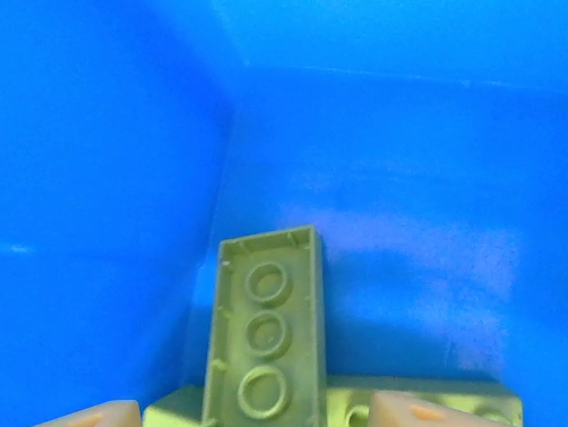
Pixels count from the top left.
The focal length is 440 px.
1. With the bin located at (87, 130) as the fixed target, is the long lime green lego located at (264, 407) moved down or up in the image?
Up.
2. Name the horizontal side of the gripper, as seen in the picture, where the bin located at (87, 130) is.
Left.
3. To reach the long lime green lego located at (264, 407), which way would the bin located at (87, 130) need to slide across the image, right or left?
Right.
